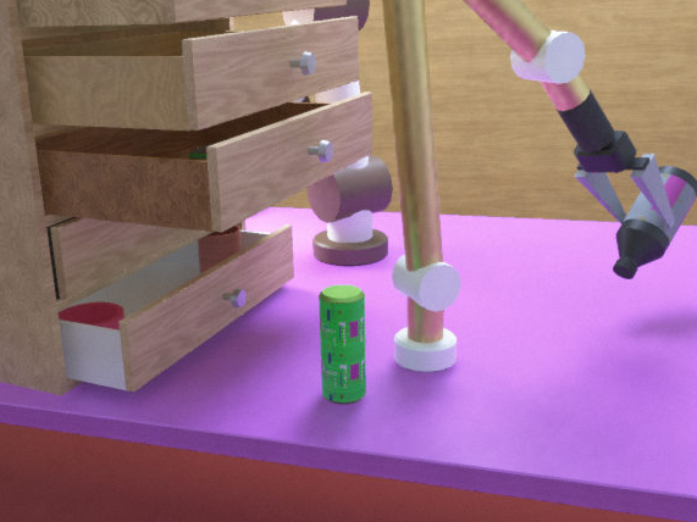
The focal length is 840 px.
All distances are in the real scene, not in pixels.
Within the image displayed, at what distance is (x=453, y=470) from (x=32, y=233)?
54.2cm

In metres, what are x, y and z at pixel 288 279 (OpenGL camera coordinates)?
(-0.097, -0.031, -1.354)

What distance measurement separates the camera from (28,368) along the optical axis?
3.362ft

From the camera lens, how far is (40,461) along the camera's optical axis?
223.7 centimetres

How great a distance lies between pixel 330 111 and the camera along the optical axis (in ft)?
3.592

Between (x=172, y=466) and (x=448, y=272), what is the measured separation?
142.1cm

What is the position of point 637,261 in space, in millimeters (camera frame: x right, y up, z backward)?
(396, -1, -1183)

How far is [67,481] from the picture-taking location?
214.8 cm

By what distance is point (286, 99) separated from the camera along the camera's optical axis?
101.9cm

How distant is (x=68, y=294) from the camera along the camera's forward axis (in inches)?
39.03

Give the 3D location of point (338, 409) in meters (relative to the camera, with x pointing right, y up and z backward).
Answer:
(-0.012, -0.173, -0.979)

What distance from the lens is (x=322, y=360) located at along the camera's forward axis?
3.227 ft

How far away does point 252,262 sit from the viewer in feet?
4.042

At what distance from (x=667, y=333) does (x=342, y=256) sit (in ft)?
1.762

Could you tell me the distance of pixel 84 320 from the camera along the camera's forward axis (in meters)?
1.137
